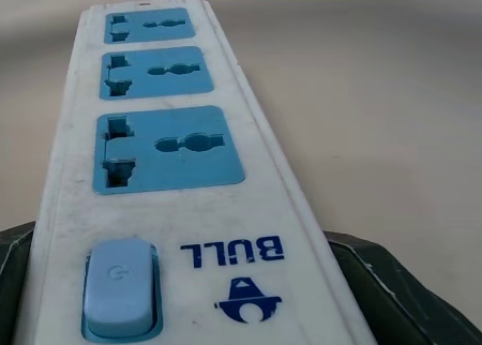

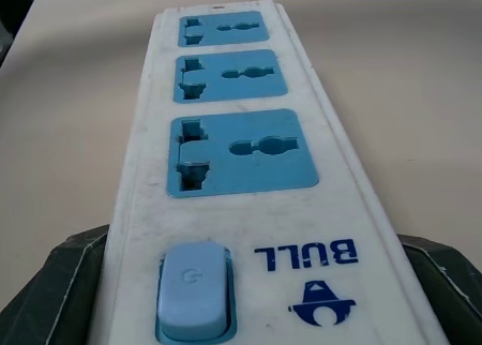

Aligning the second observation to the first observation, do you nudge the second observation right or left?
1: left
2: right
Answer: 1
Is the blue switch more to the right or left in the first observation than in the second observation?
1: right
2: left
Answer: 2
